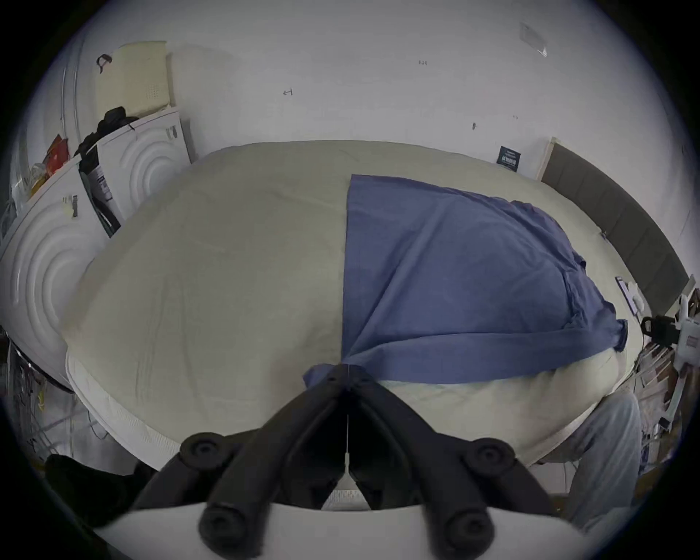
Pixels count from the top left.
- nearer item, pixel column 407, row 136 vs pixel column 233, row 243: pixel column 233, row 243
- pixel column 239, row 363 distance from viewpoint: 0.18 meters
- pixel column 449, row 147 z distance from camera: 0.90 meters
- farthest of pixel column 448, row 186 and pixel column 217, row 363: pixel column 448, row 186
